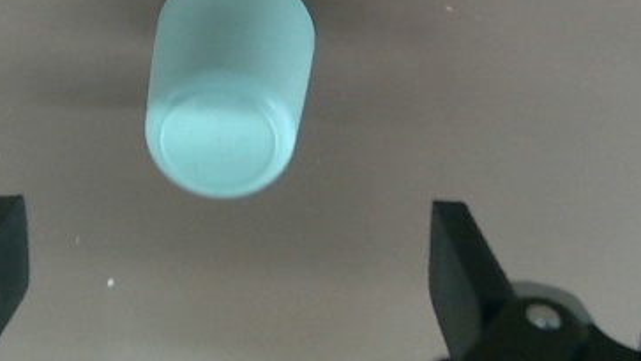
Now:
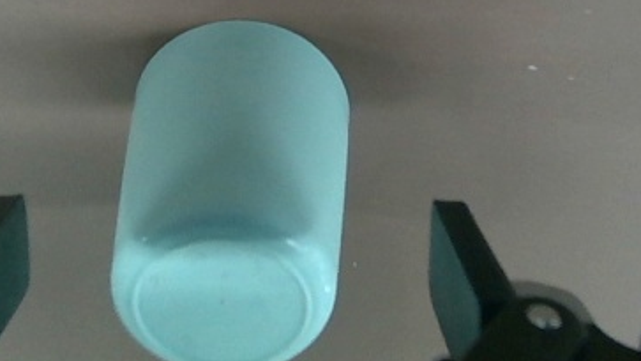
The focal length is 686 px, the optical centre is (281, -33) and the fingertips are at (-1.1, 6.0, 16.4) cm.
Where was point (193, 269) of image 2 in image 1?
[201, 113]
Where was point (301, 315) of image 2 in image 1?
[271, 150]
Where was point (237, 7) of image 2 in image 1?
out of view
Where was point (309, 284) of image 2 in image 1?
[278, 131]
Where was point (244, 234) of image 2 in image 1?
[235, 92]
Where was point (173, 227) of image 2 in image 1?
[188, 90]
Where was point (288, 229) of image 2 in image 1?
[266, 91]
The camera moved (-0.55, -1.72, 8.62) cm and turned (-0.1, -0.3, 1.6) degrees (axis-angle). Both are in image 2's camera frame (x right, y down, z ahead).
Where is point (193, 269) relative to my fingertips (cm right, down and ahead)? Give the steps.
In image 1: (201, 113)
Lens distortion: small
Without the rotation = (201, 113) rotated by (0.1, 0.3, -1.6) degrees = (209, 114)
Parallax in y = 114 − 269 = -155 px
Pixels from centre = 114 − (-33) = 147 px
Depth = (focal length × move down − pixels from centre × move ahead) / parallax = (686 × (-1.72) − 147 × 8.62) / (-155) = (-1179.92 − 1267.14) / (-155) = -2447.06 / (-155) = 15.8 cm
Right of the camera = (x − centre x) × depth / focal length = (193 − 281) × 15.8 / 686 = -2.0 cm
Down from the camera = (y − centre y) × depth / focal length = (269 − (-33)) × 15.8 / 686 = 7.0 cm
Offset = (right, down, depth) − fingertips = (-2.0, 7.0, 15.8) − (-1.1, 6.0, 16.4) = (-0.9, 1.0, -0.6) cm
Between the fingers? yes
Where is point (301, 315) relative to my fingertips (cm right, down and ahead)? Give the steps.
In image 1: (271, 150)
Lens distortion: small
Without the rotation = (271, 150) rotated by (0.1, 0.3, -1.6) degrees = (280, 149)
Parallax in y = 149 − 315 = -166 px
Pixels from centre = 149 − (-33) = 182 px
Depth = (focal length × move down − pixels from centre × move ahead) / parallax = (686 × (-1.72) − 182 × 8.62) / (-166) = (-1179.92 − 1568.84) / (-166) = -2748.76 / (-166) = 16.6 cm
Right of the camera = (x − centre x) × depth / focal length = (301 − 281) × 16.6 / 686 = 0.5 cm
Down from the camera = (y − centre y) × depth / focal length = (315 − (-33)) × 16.6 / 686 = 8.4 cm
Offset = (right, down, depth) − fingertips = (0.5, 8.4, 16.6) − (-1.1, 6.0, 16.4) = (1.6, 2.4, 0.2) cm
Between the fingers? no
